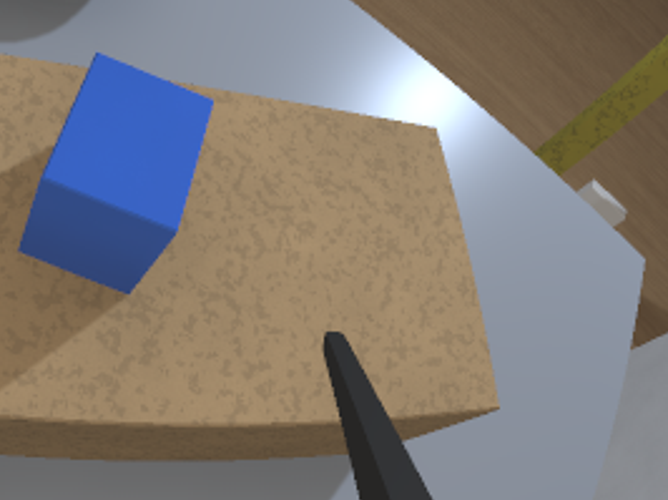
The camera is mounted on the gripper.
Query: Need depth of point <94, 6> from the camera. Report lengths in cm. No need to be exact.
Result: 32
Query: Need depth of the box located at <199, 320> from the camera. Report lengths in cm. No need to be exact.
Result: 19
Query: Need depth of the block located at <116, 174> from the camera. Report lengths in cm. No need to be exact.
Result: 14
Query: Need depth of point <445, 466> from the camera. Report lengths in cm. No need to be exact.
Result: 32
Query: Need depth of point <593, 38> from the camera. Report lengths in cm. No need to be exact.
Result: 258
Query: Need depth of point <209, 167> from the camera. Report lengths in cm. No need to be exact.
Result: 21
